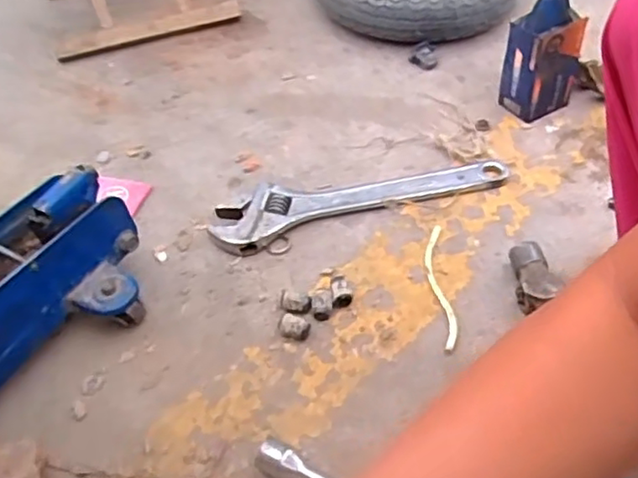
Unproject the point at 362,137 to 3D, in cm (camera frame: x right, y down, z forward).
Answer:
(5.9, -13.8, 86.4)

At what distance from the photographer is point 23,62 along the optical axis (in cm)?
105.2

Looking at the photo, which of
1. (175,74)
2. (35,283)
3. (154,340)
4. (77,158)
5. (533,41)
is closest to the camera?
(35,283)

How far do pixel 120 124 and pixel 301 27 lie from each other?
0.341m

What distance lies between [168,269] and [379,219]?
250mm

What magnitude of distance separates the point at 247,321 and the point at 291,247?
0.108m

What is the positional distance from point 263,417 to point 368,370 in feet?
0.357

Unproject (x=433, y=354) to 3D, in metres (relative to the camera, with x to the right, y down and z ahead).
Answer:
(0.113, 0.113, 0.637)

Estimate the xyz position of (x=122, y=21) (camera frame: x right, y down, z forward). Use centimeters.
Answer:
(-32.9, -36.6, 107.3)

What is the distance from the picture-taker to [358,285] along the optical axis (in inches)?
27.52

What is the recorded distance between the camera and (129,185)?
0.830 m

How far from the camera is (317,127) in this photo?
88.2cm

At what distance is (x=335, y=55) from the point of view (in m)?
0.989

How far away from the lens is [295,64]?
97.7 cm

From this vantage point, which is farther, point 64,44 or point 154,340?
point 64,44

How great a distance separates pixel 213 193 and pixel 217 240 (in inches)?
3.77

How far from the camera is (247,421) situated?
0.612 m

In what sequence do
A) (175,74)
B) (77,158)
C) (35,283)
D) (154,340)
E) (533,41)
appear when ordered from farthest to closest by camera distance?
(175,74), (77,158), (533,41), (154,340), (35,283)

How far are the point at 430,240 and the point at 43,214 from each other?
404 mm

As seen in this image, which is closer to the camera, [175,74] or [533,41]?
[533,41]

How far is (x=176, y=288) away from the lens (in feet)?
2.358

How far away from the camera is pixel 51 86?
1.001 metres
